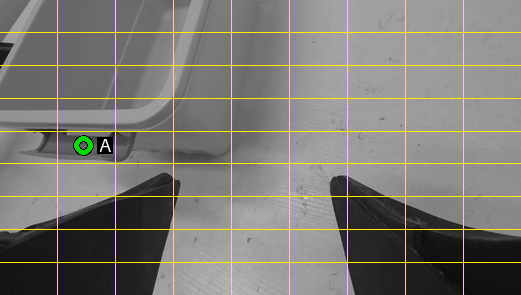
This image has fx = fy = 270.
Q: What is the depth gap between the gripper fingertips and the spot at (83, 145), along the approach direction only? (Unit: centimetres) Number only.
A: 6.4
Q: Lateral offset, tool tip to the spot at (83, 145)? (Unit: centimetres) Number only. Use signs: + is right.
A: -14.6
